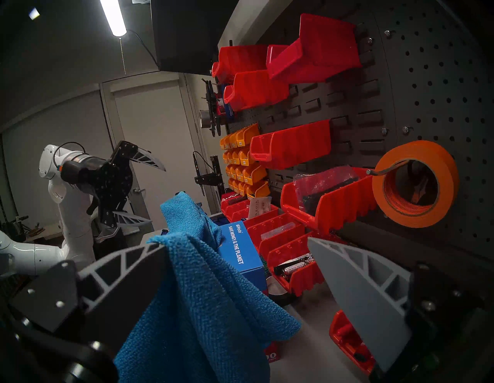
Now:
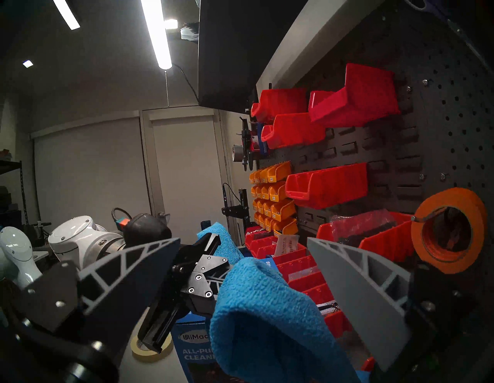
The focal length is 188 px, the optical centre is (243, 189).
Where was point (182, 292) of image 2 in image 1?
hidden
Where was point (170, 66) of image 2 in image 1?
[124, 33]
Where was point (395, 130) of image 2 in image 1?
[356, 84]
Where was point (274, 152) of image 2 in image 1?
[241, 115]
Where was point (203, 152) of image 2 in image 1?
[171, 120]
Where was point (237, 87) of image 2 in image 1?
[197, 47]
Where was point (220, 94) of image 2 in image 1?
[180, 56]
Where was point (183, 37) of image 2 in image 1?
[134, 1]
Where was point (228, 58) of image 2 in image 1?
[184, 18]
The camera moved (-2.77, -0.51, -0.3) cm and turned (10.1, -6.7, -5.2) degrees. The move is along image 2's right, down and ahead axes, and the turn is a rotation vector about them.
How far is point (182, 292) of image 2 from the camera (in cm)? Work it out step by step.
Match in image 1: hidden, so can't triangulate
Depth by eye: about 16.7 cm
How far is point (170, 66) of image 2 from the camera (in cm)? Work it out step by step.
Match in image 1: (124, 33)
Lens distortion: too large to triangulate
Depth by eye: about 92.6 cm
